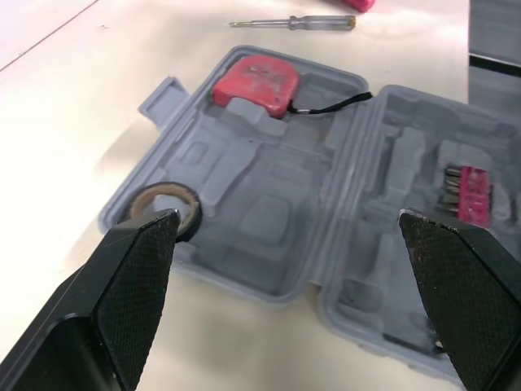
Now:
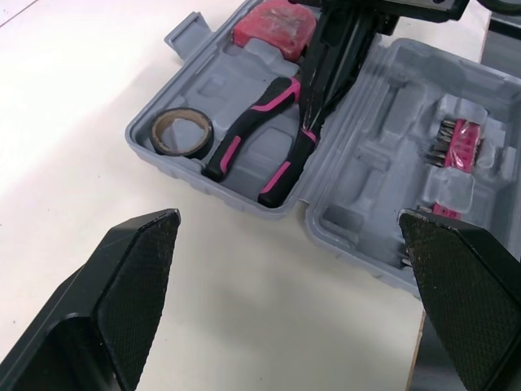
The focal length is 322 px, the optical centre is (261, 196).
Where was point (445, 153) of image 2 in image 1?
[457, 206]
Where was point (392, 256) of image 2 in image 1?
[422, 335]
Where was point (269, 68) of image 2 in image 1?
[256, 128]
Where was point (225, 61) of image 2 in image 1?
[207, 125]
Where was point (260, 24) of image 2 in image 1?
[241, 82]
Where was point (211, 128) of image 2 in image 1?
[198, 203]
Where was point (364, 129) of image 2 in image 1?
[367, 188]
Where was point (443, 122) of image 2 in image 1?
[447, 171]
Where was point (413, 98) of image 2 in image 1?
[412, 148]
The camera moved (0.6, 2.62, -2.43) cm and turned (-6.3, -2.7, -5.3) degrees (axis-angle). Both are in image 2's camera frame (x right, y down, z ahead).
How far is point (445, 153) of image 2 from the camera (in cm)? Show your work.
In image 1: (457, 206)
Lens distortion: small
Without the rotation = (457, 206) rotated by (6.3, 2.7, 5.3) degrees = (478, 190)
Disparity in y = 190 - 153 = 37 px
Pixels from centre = 190 - 196 = -6 px
Depth = (focal length · move down - pixels from centre · move ahead) / disparity = (322 · 2.62 - (-6) · (-2.43)) / 37 = (843.64 - 14.58) / 37 = 829.06 / 37 = 22.4 cm
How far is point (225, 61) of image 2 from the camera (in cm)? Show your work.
In image 1: (207, 125)
Lens distortion: small
Without the rotation = (207, 125) rotated by (6.3, 2.7, 5.3) degrees = (230, 83)
Disparity in y = 83 - 61 = 22 px
Pixels from centre = 83 - 196 = -113 px
Depth = (focal length · move down - pixels from centre · move ahead) / disparity = (322 · 2.62 - (-113) · (-2.43)) / 22 = (843.64 - 274.59) / 22 = 569.05 / 22 = 25.9 cm
